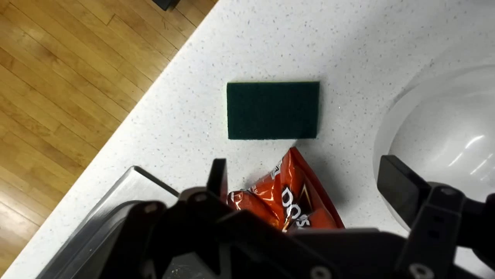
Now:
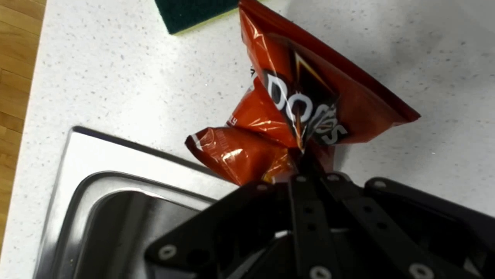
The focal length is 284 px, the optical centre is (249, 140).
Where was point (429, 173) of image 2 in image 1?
hidden
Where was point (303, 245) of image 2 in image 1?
on the gripper
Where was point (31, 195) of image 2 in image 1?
[81, 199]
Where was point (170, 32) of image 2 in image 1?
[229, 138]
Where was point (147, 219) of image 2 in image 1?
hidden
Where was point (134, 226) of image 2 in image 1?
hidden
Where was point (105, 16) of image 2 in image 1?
[188, 108]
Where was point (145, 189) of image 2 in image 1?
hidden
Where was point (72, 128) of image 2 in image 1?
[134, 167]
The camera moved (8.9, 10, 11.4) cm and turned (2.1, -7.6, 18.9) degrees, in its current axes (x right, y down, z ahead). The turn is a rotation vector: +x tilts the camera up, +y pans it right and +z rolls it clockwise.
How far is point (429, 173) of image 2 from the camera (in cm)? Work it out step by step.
Same point in image 1: hidden, so can't triangulate
Estimated depth ~ 28.4 cm
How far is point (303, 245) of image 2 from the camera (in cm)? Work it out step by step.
Same point in image 1: it moves with the camera, so can't triangulate
Estimated depth ~ 8.0 cm
